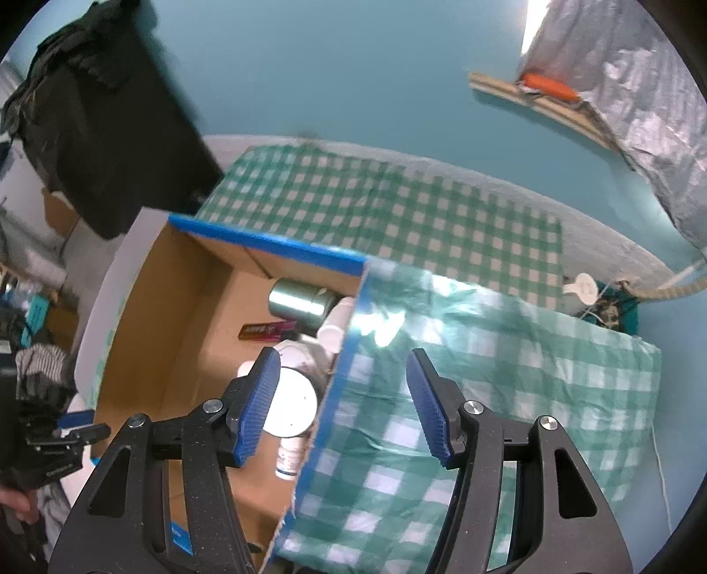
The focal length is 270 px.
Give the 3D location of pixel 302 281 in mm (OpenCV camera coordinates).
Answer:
(-42, -5, 283)

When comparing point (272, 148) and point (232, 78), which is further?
point (272, 148)

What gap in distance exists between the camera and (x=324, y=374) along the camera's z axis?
0.757ft

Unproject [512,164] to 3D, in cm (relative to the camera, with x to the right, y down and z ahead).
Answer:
(46.7, -33.5, 58.7)

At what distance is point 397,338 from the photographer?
0.920 feet

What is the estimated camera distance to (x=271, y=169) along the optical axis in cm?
85.5

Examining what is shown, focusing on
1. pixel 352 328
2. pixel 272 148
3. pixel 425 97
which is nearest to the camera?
pixel 352 328

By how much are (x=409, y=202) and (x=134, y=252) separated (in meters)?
0.675

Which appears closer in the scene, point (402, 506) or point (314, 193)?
point (402, 506)

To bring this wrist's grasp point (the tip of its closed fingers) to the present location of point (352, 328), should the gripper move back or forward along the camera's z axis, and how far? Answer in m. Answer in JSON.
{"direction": "forward", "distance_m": 0.065}

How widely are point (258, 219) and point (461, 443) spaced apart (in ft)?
2.702

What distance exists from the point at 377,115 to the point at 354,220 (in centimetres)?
31.1

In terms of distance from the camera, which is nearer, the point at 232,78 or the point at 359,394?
the point at 359,394

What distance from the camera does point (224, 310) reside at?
1.036 ft

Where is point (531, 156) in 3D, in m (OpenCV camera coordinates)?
(0.498, -0.340, 0.528)

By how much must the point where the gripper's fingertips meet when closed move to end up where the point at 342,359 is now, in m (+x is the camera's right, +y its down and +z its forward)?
(-0.001, 0.016, 0.059)

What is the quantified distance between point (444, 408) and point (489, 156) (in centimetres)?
75.8

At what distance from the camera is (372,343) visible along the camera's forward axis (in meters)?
0.281

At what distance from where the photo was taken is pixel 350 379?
0.270 meters

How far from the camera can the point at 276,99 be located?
0.679 m

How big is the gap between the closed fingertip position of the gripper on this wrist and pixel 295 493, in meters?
0.116

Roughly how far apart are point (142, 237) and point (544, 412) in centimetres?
65.5

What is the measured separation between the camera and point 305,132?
0.794 meters

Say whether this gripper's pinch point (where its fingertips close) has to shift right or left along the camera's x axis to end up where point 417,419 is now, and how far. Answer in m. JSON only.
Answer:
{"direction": "right", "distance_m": 0.076}

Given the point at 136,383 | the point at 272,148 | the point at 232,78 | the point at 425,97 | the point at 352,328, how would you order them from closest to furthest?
1. the point at 352,328
2. the point at 136,383
3. the point at 425,97
4. the point at 232,78
5. the point at 272,148

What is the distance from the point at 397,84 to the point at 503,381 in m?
0.656

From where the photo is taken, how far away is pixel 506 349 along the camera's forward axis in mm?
258
